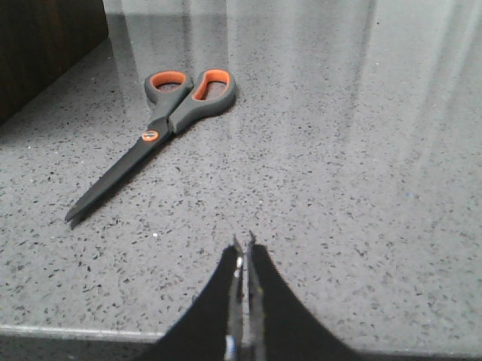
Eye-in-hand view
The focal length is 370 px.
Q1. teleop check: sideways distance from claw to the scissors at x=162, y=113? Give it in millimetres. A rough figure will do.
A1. Probably 62 millimetres to the left.

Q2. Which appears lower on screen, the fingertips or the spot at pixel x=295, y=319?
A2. The spot at pixel x=295, y=319 is lower in the picture.

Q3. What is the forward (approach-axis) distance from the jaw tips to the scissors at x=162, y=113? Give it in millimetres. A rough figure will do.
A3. About 178 millimetres, forward only.

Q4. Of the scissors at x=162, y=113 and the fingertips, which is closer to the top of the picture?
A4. The scissors at x=162, y=113 is nearer the top of the picture than the fingertips.

